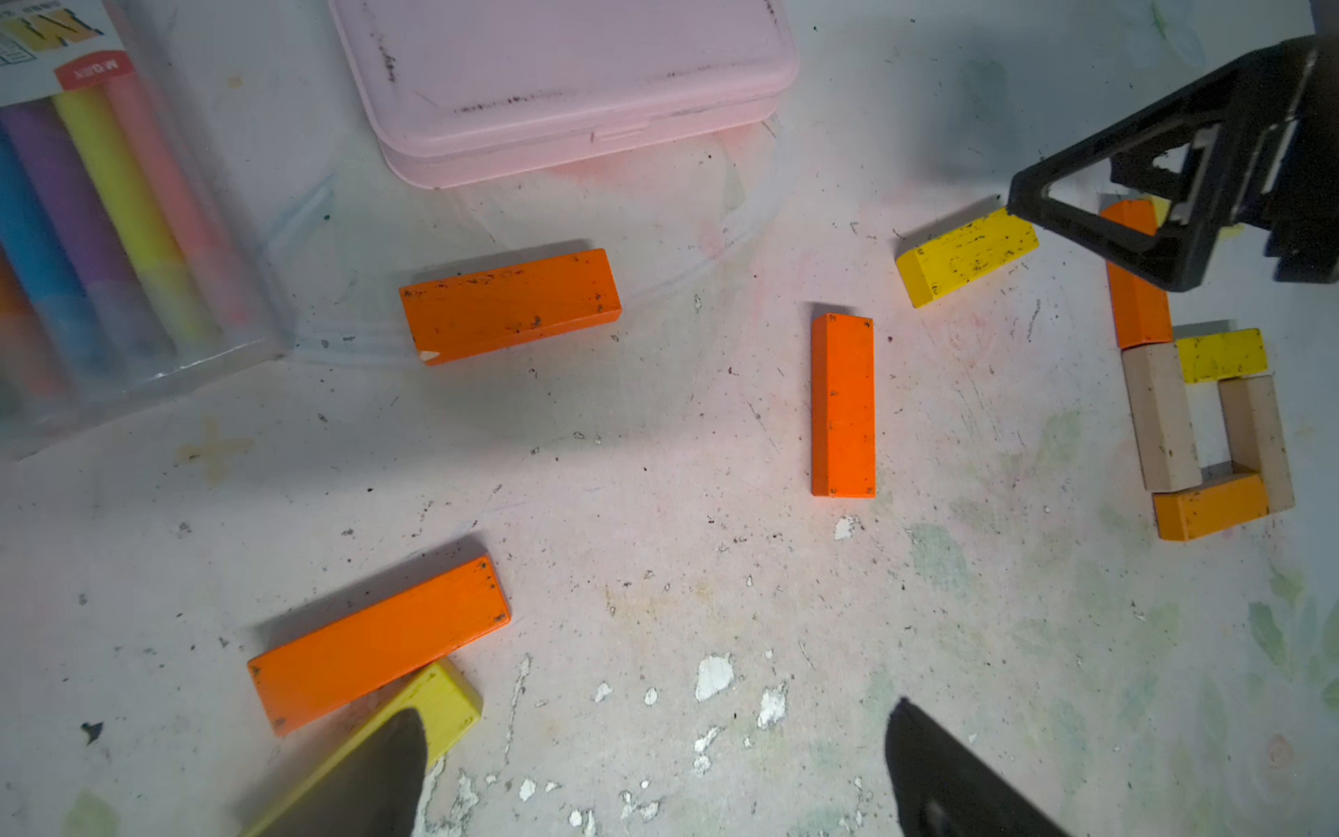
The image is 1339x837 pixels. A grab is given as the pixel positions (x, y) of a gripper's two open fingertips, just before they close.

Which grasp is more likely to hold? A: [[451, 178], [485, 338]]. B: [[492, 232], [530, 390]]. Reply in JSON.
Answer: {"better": "B", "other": "finger_hits_object"}

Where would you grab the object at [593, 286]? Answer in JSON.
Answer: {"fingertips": [[502, 251], [534, 368]]}

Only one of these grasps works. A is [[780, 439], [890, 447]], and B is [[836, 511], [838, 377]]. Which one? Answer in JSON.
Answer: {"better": "A", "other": "finger_hits_object"}

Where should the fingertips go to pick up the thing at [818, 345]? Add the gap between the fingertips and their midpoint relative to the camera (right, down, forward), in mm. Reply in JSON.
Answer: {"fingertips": [[773, 400], [895, 414]], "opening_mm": 74, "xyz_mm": [97, -20, 249]}

